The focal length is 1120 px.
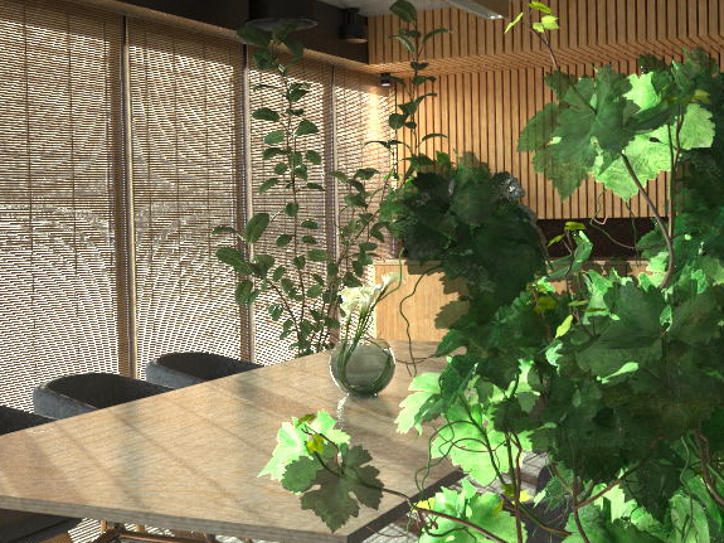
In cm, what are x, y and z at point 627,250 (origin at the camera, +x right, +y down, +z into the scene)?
(248, -20, 1041)

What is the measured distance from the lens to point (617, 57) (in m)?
9.85

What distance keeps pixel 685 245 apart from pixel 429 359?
5075 millimetres

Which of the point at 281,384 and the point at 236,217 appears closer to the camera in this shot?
the point at 281,384

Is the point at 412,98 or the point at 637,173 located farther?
the point at 412,98

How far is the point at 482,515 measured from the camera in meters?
1.11

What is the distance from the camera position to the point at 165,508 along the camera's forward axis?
3125 mm

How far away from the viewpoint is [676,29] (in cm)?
884

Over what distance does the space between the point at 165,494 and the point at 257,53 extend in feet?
17.2

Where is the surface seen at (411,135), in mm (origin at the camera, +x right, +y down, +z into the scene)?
(490, -1357, 11102)

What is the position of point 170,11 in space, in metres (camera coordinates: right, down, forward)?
(-1.26, -1.71, 7.31)

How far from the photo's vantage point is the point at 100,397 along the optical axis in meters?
5.83

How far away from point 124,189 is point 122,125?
417 millimetres

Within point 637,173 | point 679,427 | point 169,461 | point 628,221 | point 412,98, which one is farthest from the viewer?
point 628,221

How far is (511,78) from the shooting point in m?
10.6

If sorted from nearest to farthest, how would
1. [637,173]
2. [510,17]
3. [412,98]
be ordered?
1. [637,173]
2. [412,98]
3. [510,17]

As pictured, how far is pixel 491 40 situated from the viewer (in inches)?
373

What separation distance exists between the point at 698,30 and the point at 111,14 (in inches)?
181

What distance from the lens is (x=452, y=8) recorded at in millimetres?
9616

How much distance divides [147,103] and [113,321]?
4.88ft

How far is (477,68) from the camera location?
10.4 m

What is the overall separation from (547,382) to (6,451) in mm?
3463

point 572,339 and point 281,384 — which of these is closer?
point 572,339
